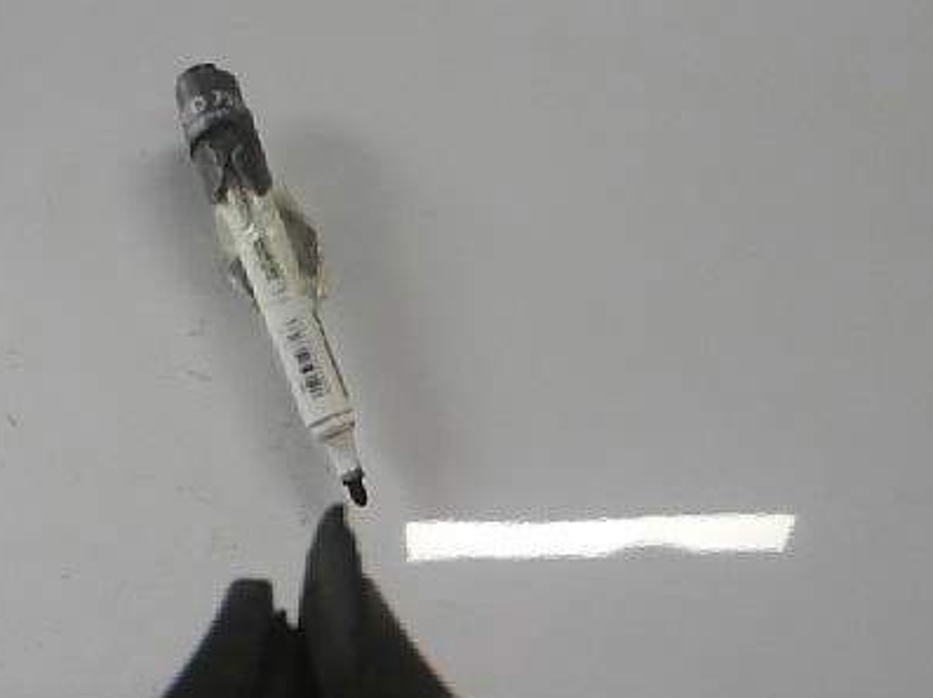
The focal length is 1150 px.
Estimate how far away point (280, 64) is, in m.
0.369
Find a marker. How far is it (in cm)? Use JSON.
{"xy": [266, 236], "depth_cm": 33.2}
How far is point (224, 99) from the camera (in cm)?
33.4
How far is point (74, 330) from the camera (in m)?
0.355
